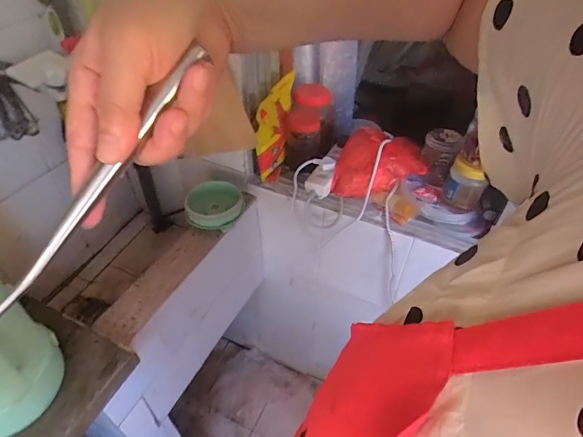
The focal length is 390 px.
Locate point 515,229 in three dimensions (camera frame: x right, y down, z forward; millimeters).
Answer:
(130, 7, 230)

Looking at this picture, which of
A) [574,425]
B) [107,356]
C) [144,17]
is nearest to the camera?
[574,425]

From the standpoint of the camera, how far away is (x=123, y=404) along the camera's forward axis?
2.378 ft

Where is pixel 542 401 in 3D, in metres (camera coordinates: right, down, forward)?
(0.111, 0.080, 0.174)

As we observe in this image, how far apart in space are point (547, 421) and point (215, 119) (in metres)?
0.714

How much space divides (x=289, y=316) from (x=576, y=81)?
3.720 feet

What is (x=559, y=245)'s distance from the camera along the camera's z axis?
19.7cm

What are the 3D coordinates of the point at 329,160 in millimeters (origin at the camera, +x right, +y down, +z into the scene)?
(86, -132, 891)

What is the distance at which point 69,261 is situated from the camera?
1.058 m

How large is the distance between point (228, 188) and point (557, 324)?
75.7cm

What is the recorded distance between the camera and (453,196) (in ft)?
2.571

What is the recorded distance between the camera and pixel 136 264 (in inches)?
43.52

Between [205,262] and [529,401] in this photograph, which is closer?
[529,401]

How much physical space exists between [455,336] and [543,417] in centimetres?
5.6

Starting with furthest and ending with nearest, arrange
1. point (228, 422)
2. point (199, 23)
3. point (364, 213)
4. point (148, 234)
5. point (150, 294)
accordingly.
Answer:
point (228, 422)
point (148, 234)
point (364, 213)
point (150, 294)
point (199, 23)

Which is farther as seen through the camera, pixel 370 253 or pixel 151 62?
pixel 370 253

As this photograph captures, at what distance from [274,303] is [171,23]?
3.688 feet

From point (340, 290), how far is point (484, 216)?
16.61 inches

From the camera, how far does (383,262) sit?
914 millimetres

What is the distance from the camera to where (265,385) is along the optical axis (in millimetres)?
1431

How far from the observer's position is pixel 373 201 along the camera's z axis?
854 millimetres

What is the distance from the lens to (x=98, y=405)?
1.938 ft

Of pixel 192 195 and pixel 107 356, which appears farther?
pixel 192 195
